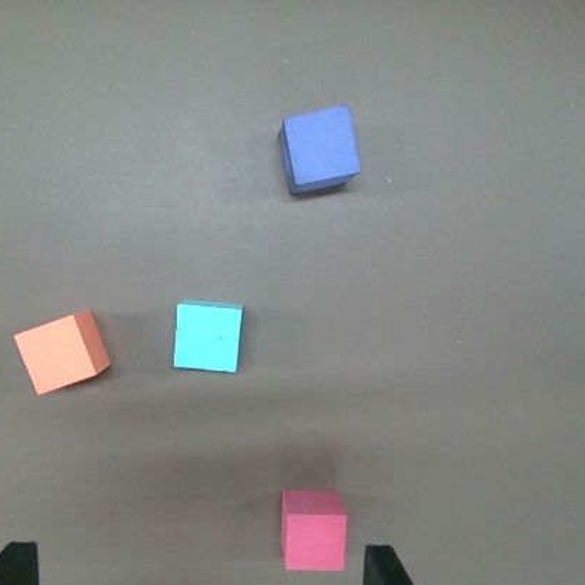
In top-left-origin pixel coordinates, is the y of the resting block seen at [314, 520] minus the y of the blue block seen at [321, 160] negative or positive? positive
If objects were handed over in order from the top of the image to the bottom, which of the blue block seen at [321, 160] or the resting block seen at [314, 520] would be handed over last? the resting block
